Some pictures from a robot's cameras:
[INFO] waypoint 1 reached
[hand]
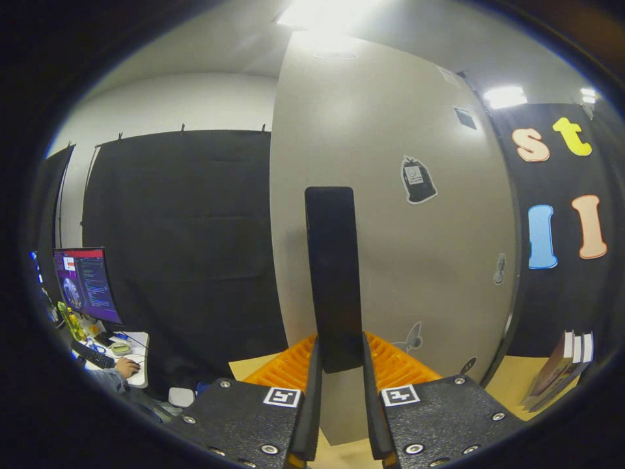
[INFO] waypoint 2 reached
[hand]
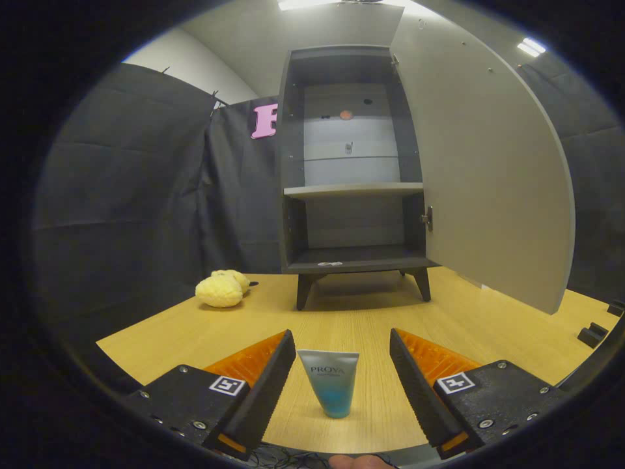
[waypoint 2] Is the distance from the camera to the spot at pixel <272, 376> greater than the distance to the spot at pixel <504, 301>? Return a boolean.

false

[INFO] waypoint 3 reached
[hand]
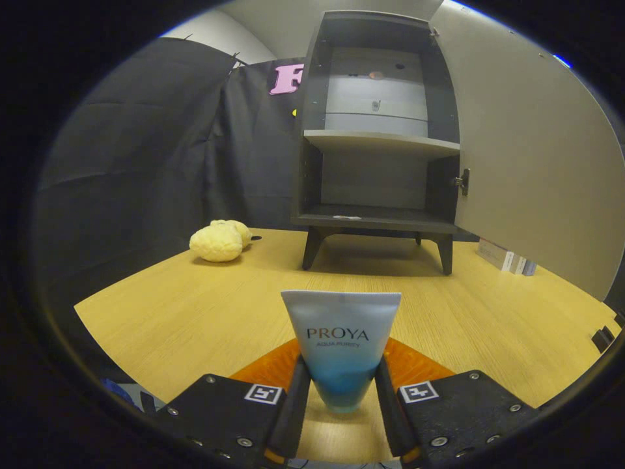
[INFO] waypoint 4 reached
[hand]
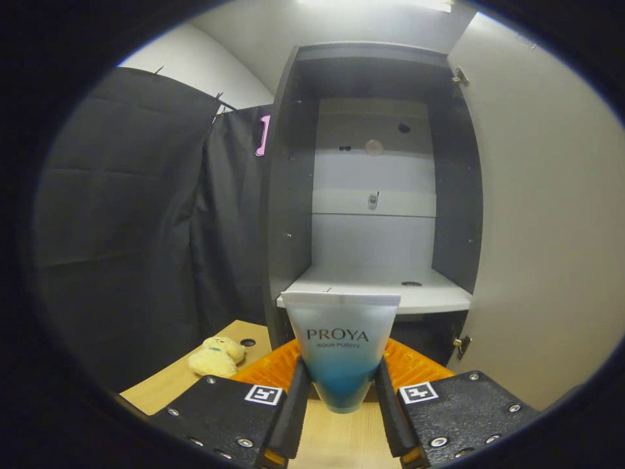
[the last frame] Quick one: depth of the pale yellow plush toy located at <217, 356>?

around 41.7 cm

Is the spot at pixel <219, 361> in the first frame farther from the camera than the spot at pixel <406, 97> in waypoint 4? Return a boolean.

true

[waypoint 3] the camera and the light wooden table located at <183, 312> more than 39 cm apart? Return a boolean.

false

